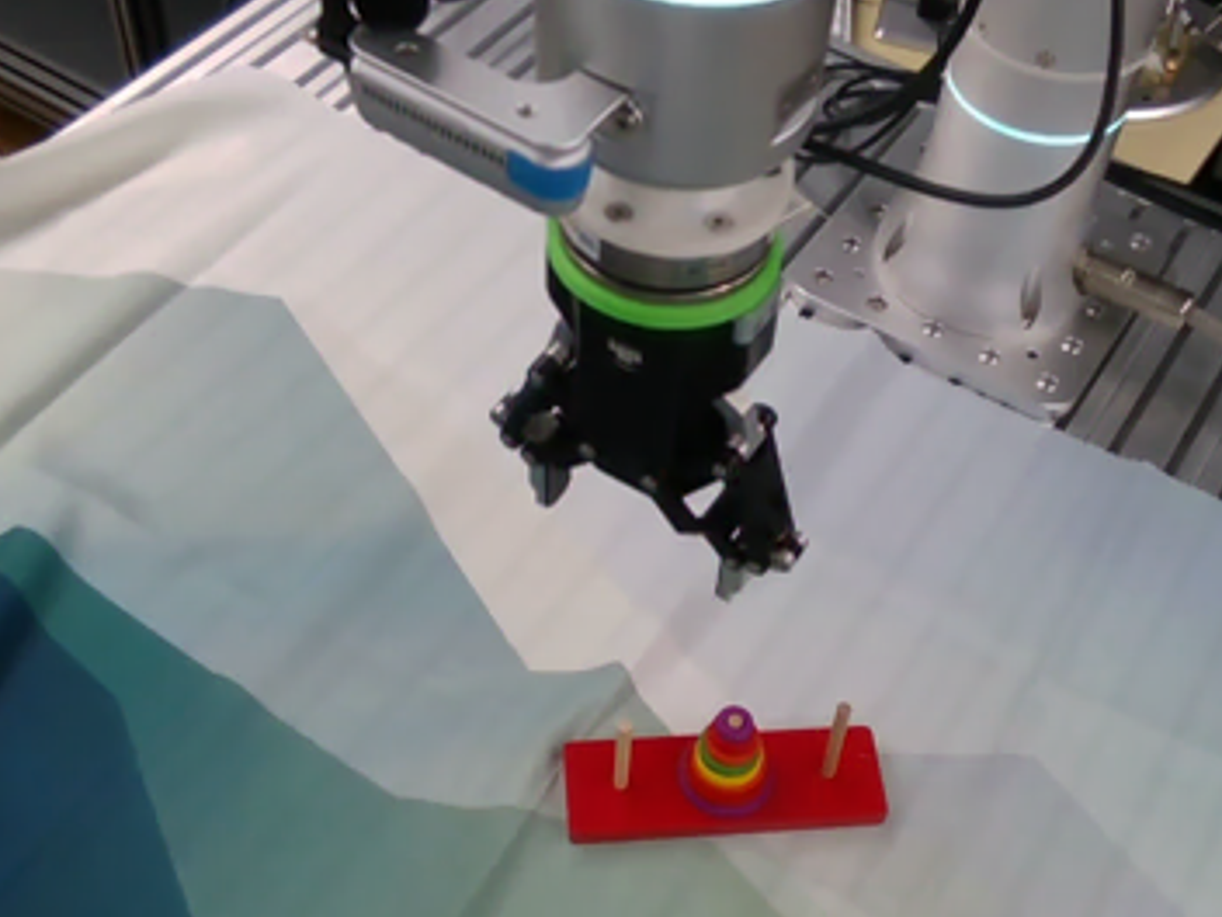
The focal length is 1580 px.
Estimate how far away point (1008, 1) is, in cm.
96.4
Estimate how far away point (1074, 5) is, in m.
0.944
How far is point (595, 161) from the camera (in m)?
0.522
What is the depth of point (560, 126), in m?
0.525
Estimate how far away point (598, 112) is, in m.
0.506
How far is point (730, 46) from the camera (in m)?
0.487
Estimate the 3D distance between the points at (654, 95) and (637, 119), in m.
0.012
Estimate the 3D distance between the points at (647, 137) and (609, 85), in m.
0.020
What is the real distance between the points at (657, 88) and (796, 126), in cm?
5.7
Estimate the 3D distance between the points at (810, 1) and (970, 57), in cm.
55.9
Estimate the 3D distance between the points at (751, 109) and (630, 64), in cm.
4.2
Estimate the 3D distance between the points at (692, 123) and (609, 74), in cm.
3.0
